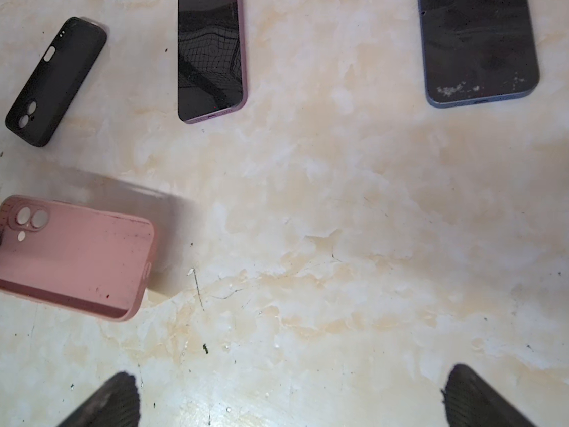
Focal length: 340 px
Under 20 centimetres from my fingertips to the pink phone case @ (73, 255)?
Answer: No.
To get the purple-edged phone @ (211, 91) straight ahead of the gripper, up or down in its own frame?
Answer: Up.
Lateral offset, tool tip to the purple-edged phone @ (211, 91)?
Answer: 6.9 centimetres left.
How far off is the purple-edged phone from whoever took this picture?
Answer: 31.8 centimetres.
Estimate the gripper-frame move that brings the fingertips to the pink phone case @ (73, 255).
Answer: 17.2 centimetres left, 7.9 centimetres down and 16.6 centimetres forward.
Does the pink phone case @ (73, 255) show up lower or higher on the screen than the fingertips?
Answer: Higher.
